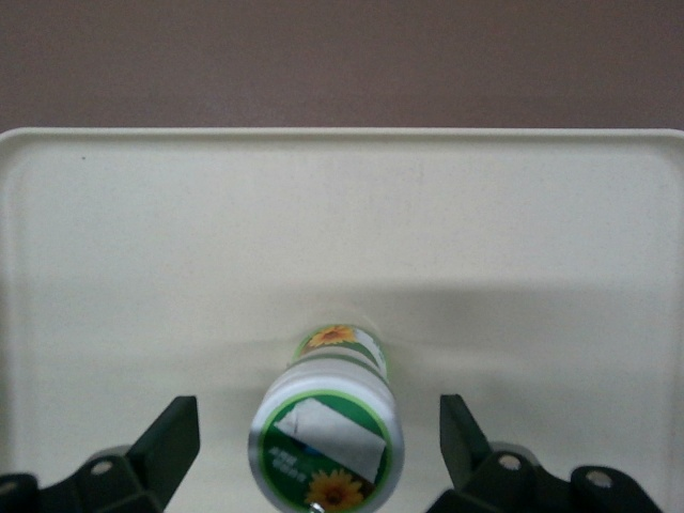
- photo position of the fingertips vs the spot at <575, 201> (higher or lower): lower
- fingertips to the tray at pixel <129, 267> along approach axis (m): 0.075
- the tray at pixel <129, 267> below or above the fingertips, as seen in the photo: above
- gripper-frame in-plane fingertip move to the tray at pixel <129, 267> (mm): left 110 / up 38
